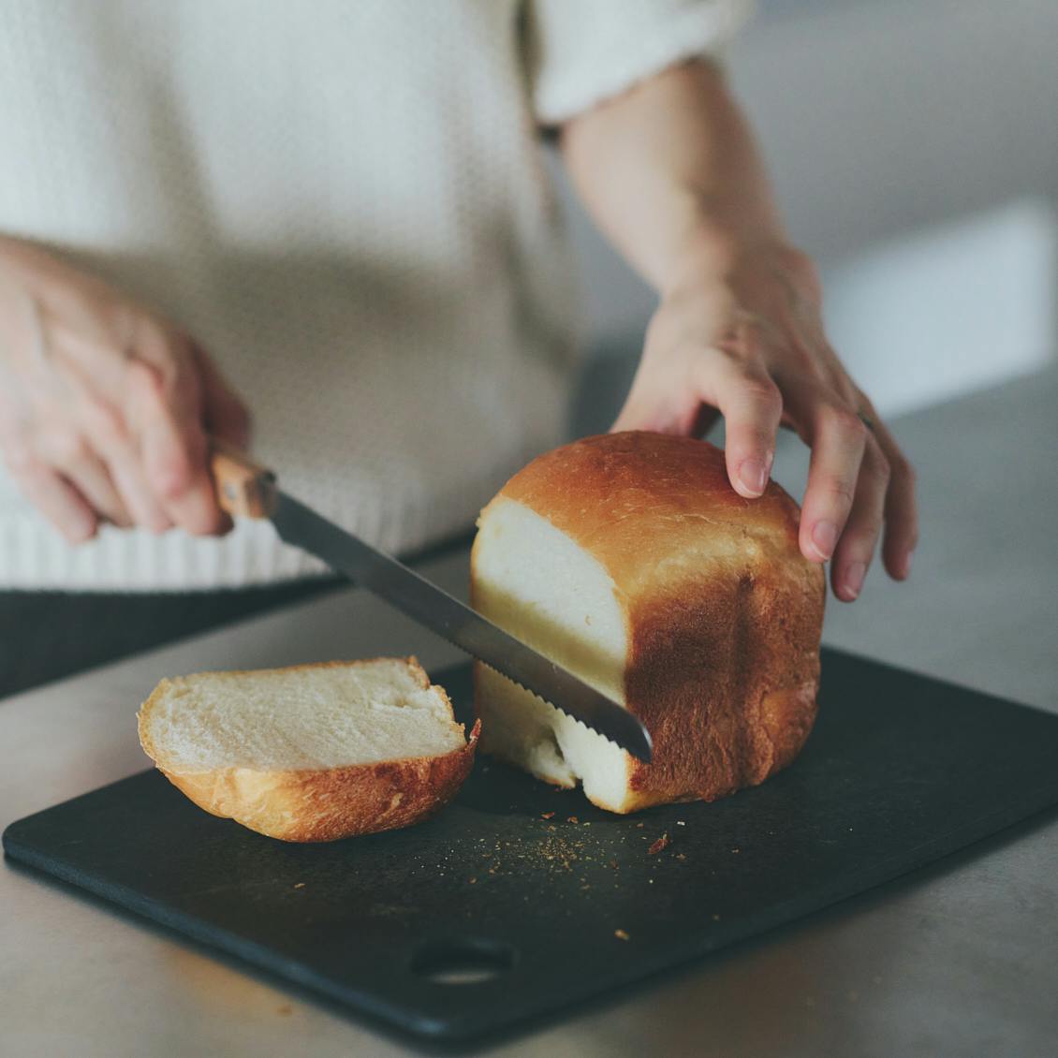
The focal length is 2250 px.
Sanity check: how long is the slice of bread really (inches)?
5.0
Can you tell how far the bread knife is from the camera (inches)?
36.4
